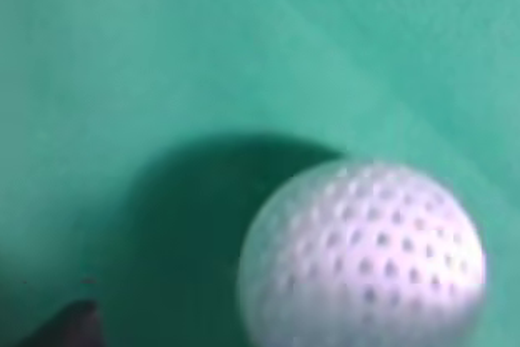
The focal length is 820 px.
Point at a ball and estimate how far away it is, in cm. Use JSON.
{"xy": [364, 267], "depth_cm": 13.3}
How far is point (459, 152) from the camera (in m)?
0.169
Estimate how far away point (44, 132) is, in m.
0.175
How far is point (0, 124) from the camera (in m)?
0.175
